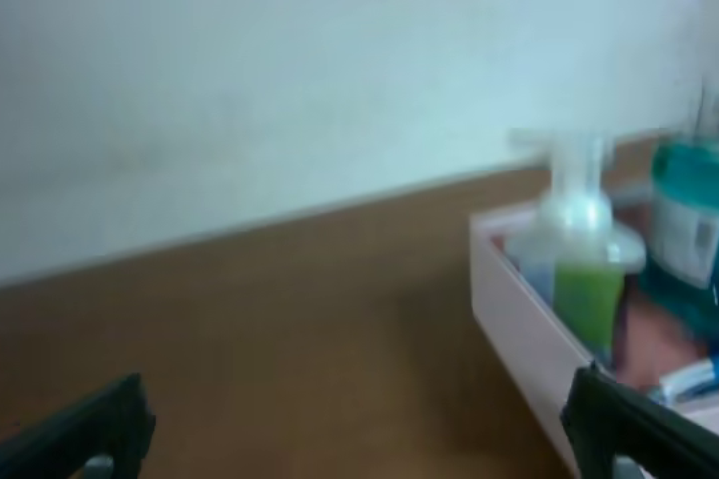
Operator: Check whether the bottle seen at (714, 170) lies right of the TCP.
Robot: Yes.
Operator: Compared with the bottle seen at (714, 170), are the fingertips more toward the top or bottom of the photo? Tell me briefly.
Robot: The fingertips are closer to the bottom edge than the bottle seen at (714, 170).
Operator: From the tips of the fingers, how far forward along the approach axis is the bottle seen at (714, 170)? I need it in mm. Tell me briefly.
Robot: 199 mm forward.
